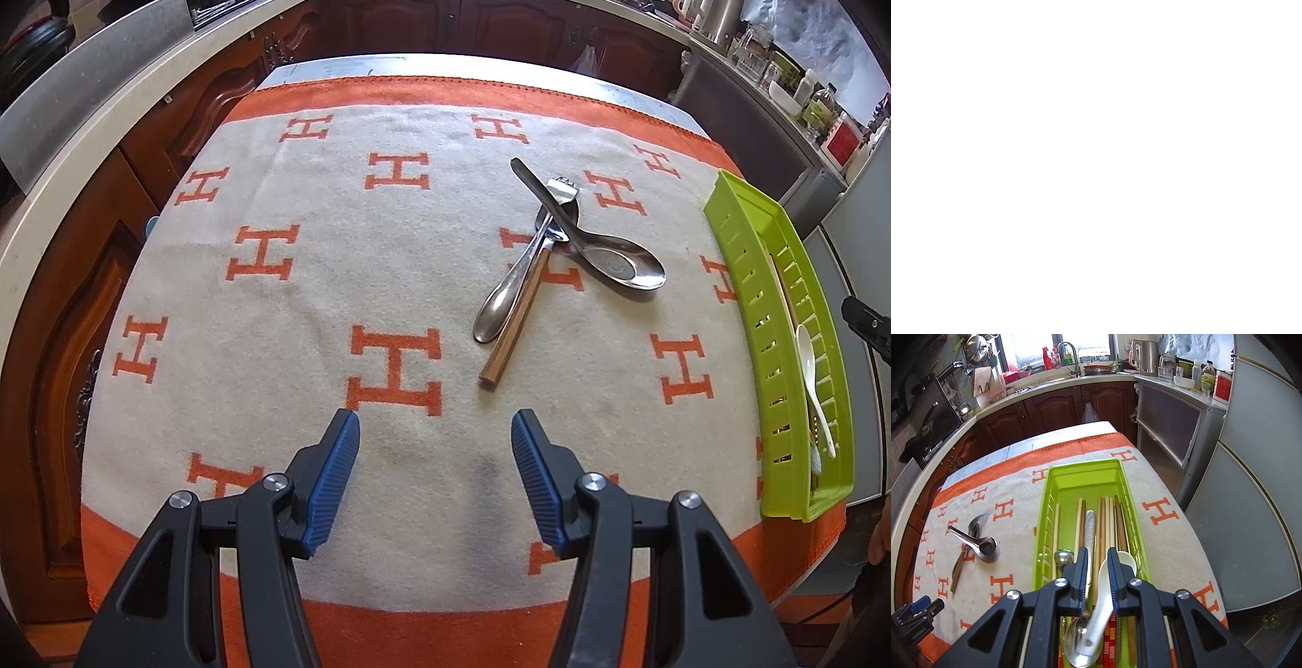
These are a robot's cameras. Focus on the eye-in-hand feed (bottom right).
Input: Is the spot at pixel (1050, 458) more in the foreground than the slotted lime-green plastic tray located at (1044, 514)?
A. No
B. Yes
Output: A
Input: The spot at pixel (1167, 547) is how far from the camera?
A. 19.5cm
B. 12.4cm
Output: A
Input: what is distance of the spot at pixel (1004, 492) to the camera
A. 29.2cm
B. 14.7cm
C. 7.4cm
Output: A
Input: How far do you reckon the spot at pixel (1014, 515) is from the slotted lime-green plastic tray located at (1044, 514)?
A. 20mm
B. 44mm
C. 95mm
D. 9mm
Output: C
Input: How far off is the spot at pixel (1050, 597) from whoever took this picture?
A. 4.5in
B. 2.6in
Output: B
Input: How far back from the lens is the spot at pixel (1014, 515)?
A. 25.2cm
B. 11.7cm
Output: A
